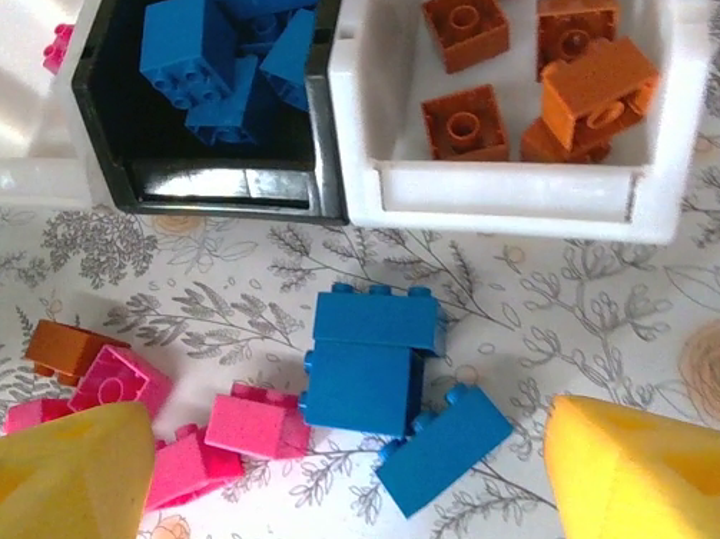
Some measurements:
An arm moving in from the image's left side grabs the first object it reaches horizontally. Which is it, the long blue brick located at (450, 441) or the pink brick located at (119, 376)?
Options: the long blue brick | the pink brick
the pink brick
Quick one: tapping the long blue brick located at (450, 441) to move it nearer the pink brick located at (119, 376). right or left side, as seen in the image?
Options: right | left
right
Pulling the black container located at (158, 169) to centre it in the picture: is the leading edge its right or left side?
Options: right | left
right
